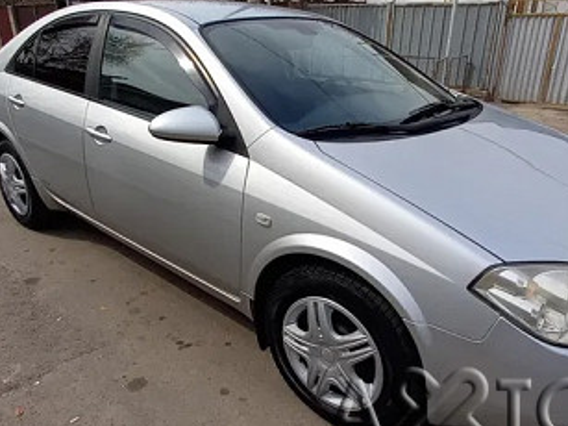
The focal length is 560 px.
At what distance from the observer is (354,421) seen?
2.26m

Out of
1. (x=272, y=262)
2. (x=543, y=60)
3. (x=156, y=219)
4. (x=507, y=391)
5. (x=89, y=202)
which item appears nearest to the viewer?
(x=507, y=391)

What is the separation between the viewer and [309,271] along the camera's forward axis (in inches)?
87.0

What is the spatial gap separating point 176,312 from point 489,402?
6.14 feet

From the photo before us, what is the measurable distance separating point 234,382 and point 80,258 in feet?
5.84

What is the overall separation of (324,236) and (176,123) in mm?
802

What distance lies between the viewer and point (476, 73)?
11.9 m

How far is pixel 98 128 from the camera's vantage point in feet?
10.1

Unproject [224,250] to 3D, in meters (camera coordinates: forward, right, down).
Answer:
(2.55, -0.27, 0.18)

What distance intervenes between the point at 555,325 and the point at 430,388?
1.57 feet

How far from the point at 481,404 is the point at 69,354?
1998 millimetres

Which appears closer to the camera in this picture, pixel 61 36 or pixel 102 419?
pixel 102 419

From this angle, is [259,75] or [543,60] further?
[543,60]

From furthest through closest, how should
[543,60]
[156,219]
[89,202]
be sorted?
[543,60] → [89,202] → [156,219]

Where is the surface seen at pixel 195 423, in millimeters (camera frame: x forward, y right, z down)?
(2381, -384, 906)

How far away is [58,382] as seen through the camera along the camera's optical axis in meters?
2.62

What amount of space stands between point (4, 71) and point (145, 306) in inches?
82.6

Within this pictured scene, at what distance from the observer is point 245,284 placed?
251 cm

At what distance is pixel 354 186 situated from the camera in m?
2.06

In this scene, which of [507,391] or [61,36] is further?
[61,36]

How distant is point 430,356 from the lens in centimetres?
193

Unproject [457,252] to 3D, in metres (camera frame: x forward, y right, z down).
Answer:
(1.82, 0.56, 0.13)

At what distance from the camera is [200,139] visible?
2358 mm
